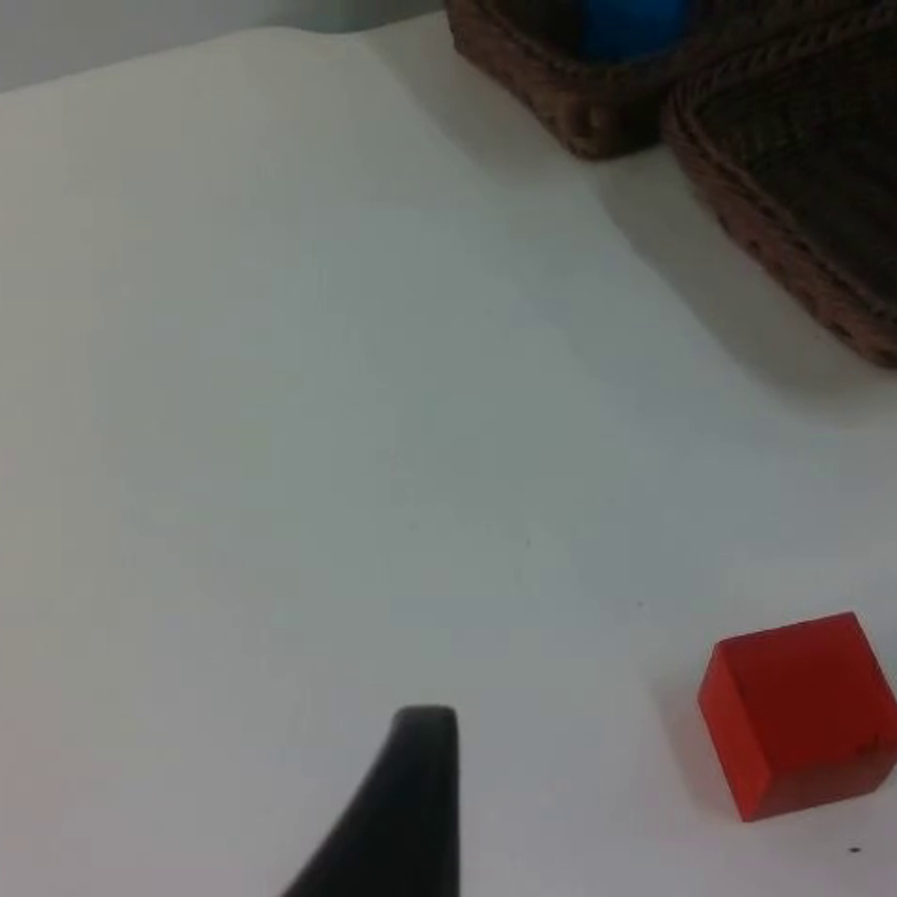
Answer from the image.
What's the grasp width for the red cube seen at [802, 714]? -> The red cube seen at [802, 714] has a width of 6.7 centimeters.
Depth to the red cube seen at [802, 714], please. -> The photo places the red cube seen at [802, 714] at a depth of 37.5 centimeters.
